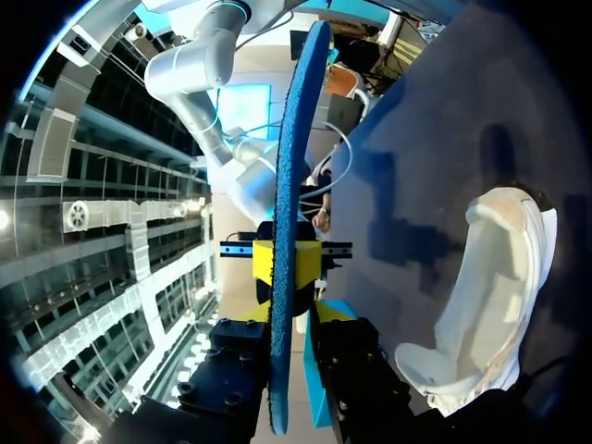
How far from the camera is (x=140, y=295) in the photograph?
3.720 metres

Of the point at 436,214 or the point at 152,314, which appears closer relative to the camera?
the point at 436,214

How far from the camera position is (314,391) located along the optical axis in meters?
0.502

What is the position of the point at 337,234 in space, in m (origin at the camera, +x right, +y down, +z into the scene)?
(0.191, 0.035, 0.862)

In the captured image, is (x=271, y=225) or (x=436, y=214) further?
(x=436, y=214)

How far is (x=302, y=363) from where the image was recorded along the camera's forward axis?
1.916 metres

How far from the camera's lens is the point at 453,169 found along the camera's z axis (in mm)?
212

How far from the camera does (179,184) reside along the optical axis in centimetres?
625.8

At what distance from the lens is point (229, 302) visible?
2.495m

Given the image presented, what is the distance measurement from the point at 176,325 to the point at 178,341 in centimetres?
63.4

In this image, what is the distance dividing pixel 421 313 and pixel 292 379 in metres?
2.104

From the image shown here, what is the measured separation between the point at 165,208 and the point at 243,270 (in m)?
4.495

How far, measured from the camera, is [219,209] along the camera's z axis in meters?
2.257

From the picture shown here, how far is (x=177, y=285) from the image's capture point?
582.2 centimetres

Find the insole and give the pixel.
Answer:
(292, 184)

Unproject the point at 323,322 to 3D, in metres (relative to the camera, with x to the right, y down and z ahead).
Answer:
(0.014, 0.046, 0.085)

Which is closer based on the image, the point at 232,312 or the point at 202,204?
the point at 232,312

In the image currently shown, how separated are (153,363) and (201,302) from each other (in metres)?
3.637
